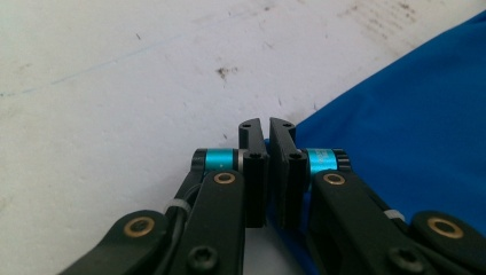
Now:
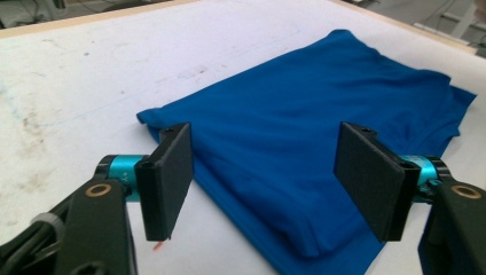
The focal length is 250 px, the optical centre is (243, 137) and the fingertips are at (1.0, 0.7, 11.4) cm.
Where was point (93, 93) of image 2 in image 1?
[88, 35]
